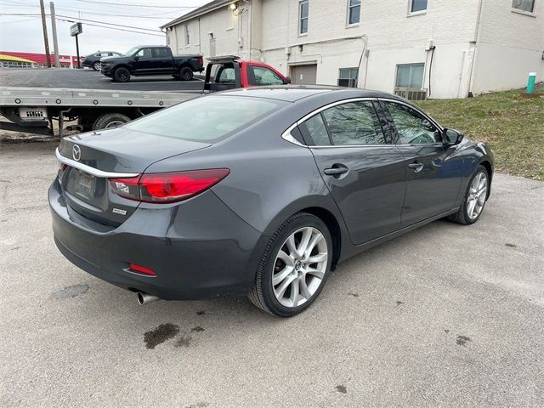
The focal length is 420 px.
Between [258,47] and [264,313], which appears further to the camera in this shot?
[258,47]

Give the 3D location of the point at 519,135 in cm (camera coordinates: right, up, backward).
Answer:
(570, 157, -973)

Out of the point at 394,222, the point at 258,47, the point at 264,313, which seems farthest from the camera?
the point at 258,47

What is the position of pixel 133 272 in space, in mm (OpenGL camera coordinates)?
(-772, -380, -2352)

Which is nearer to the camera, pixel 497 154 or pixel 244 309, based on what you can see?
pixel 244 309

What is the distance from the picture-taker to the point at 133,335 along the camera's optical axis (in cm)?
267

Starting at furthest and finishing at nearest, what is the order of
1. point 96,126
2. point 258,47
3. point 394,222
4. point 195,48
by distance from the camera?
point 195,48, point 258,47, point 96,126, point 394,222

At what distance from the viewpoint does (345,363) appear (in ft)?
7.99

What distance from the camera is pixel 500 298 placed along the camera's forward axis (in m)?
3.19

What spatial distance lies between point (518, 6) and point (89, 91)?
15.4 metres

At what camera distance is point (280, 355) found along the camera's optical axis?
2496 millimetres

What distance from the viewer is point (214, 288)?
2.45 meters

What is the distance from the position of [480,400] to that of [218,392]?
4.42 ft

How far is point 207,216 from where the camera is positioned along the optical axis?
90.8 inches

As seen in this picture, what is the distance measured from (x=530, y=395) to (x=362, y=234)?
1484 millimetres

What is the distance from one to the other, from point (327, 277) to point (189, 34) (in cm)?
3482

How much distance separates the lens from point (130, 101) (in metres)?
8.42

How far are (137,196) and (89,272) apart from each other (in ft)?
2.17

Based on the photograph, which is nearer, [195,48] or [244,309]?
[244,309]

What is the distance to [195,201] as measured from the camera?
7.47 feet

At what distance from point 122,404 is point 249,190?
128 cm

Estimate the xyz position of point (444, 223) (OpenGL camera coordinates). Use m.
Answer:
(1.99, -0.23, -4.89)

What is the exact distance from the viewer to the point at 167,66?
64.2 feet
